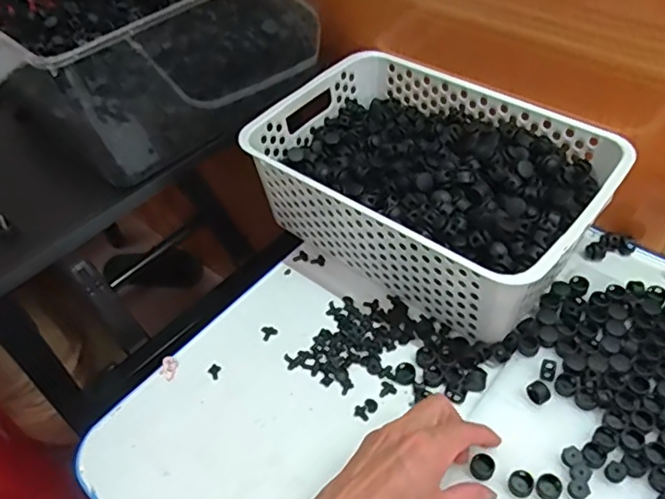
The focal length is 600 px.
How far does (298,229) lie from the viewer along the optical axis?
0.604 m

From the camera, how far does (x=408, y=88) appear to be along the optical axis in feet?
2.125

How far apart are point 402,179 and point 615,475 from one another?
0.941 ft

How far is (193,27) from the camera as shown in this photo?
0.591 m

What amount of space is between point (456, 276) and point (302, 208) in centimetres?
17.1

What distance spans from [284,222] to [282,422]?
0.686ft

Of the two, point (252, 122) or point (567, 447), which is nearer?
point (567, 447)

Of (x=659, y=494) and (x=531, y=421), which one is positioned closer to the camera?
(x=659, y=494)

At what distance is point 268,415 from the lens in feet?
1.616

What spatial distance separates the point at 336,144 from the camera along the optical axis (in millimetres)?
613

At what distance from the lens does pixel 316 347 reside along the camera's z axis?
21.01 inches

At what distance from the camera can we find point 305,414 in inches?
19.30

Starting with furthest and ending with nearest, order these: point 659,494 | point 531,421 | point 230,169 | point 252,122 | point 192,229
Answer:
point 230,169
point 192,229
point 252,122
point 531,421
point 659,494

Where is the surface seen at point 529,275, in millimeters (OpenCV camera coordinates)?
(140, 18, 427)

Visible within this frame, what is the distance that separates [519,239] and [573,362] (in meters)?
0.110

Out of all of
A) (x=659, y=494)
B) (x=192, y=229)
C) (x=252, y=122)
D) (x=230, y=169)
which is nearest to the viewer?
(x=659, y=494)

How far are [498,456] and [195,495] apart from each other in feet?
0.752

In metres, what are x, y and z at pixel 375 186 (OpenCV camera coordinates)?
(0.039, -0.057, 0.547)

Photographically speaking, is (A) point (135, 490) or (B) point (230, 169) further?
(B) point (230, 169)

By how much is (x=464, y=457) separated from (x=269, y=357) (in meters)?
0.186

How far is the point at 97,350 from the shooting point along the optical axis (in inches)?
32.50

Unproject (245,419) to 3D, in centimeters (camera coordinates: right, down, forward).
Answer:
(-7.2, 13.9, 49.2)

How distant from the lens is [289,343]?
0.538 metres
